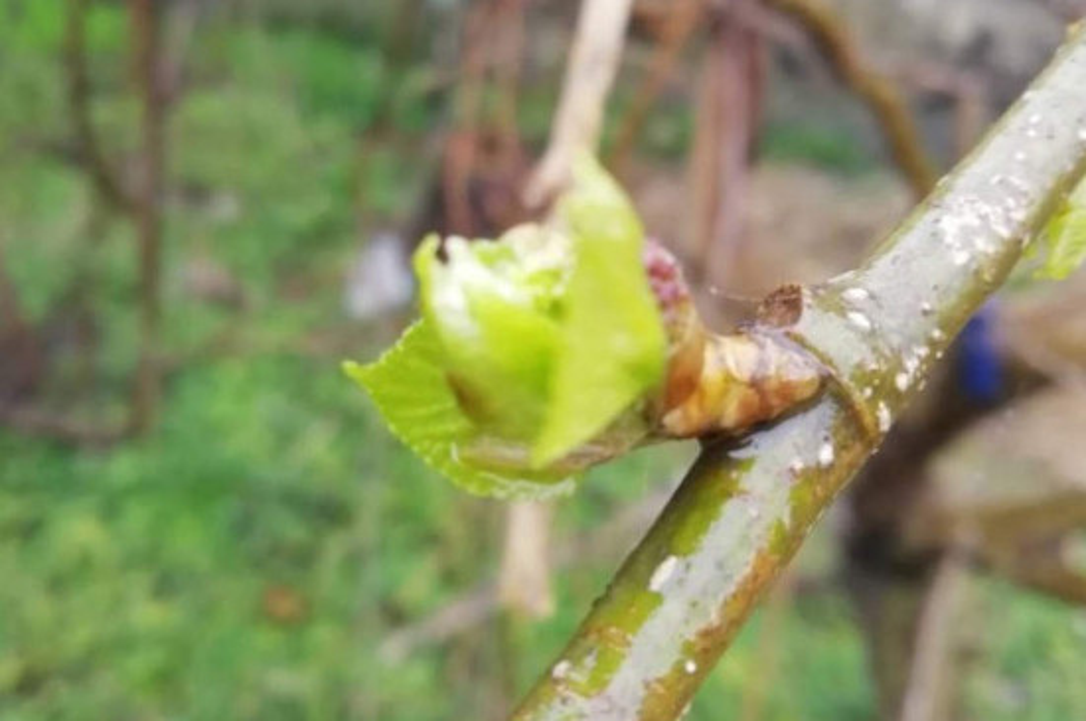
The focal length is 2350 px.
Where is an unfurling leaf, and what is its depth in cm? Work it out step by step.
Location: (528, 348)
Edge pixels: (437, 467), (634, 214)
Apparent size = √((634 - 437)² + (467 - 214)²) = 321 px
True size ≈ 2.3 cm
Depth = focal length × true size / apparent size = 2350 × 2.3 / 321 = 16.8 cm
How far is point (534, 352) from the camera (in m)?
0.169
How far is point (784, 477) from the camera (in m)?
0.176
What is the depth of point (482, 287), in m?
0.168
